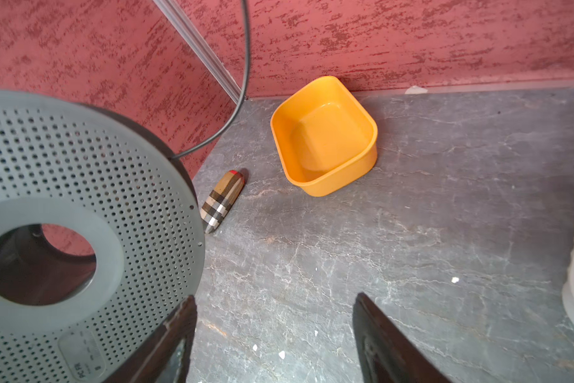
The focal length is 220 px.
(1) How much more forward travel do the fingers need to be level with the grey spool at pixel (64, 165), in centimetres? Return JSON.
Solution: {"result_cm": 5.9}
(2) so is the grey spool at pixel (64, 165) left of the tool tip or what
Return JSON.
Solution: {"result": true}
